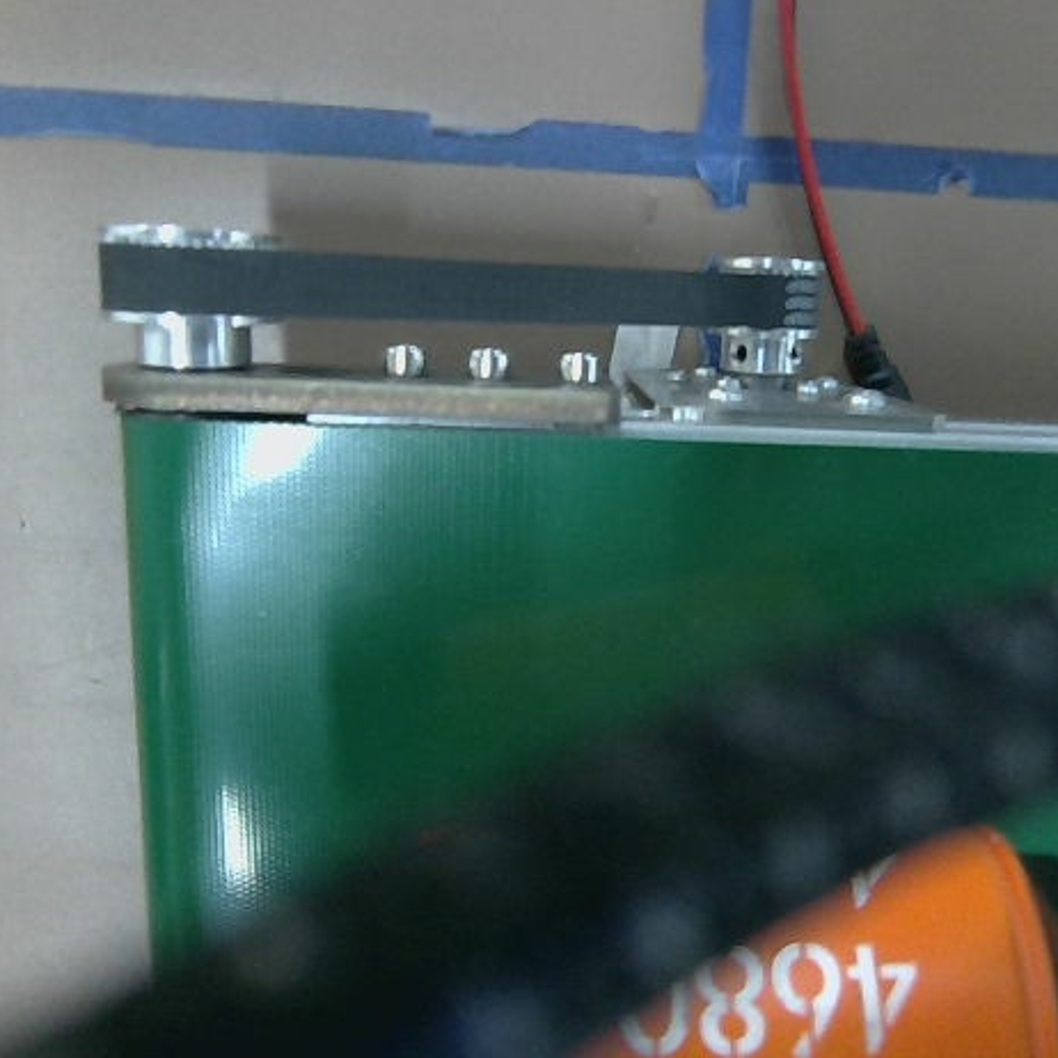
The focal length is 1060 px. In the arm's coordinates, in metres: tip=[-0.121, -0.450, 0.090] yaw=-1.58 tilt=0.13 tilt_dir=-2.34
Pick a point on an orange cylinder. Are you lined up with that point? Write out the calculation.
Orange cylinder: at (919, 960)
Going straight down, the gripper lands at: (691, 893)
Gap right in the picture ≈ 0.024 m
Gap up in the picture ≈ 0.006 m (measured parallel to the ground, though from here the point appears below the landing spot)
Picture right, in the arm's axes = (cos(yaw), sin(yaw)) = (cos(-1.58), sin(-1.58)) = (-0.009, -1.000)
Picture up, in the arm's axes = (-sin(yaw), cos(yaw)) = (1.000, -0.009)
Move = gap right × picture right + gap up × picture up = 0.024 × (-0.009, -1.000) + 0.006 × (1.000, -0.009) = (0.006, -0.024) m
Goal = tip + move = (-0.121, -0.450) + (0.006, -0.024) = (-0.115, -0.474) m
Length of the move = √(0.006² + (-0.024)²) = 0.025 m
Lined up (within 0.02 m)? 0.025 ≥ 0.02, so no
